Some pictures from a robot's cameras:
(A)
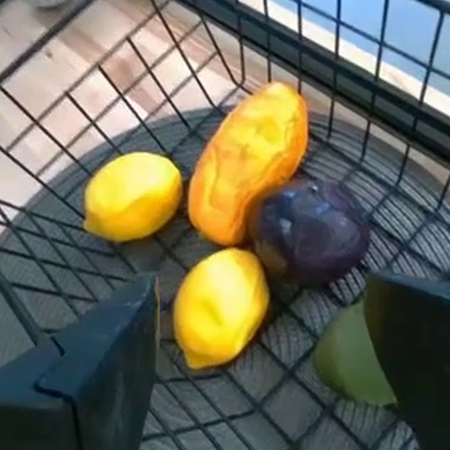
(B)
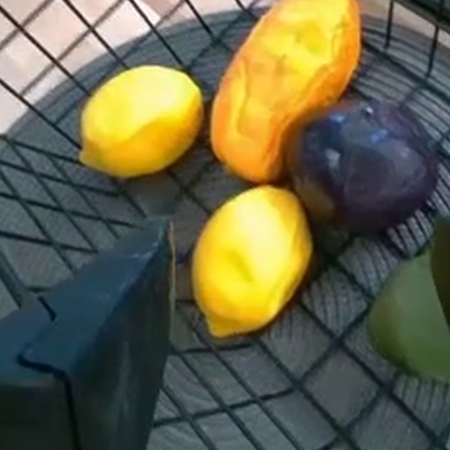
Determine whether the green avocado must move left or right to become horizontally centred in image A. Left.
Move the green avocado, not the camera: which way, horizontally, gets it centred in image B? Left.
